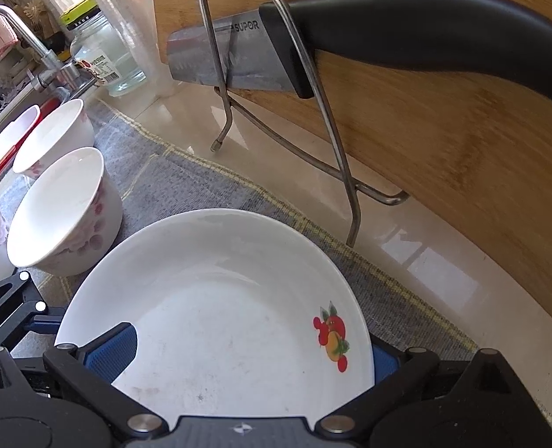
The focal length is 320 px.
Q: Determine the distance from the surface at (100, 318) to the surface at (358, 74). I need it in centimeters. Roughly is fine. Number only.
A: 17
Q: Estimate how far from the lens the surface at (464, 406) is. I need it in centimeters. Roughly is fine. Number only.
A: 5
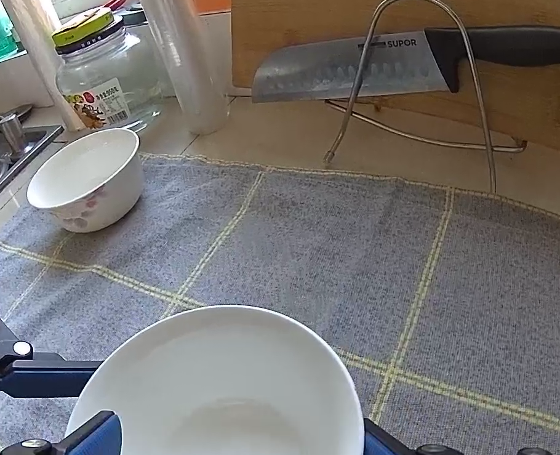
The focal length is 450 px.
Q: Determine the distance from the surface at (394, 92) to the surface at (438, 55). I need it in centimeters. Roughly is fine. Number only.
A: 5
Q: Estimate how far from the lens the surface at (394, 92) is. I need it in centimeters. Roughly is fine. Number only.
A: 33
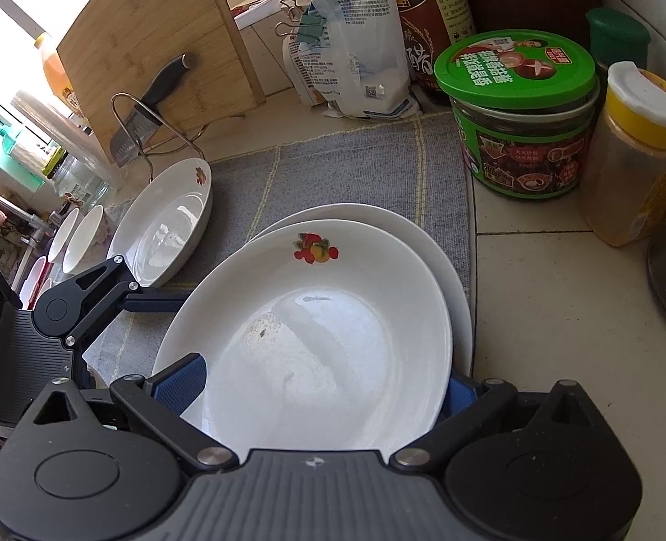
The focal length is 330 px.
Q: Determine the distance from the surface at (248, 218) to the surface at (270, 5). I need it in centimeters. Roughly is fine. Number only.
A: 25
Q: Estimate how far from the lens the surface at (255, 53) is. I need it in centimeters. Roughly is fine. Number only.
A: 35
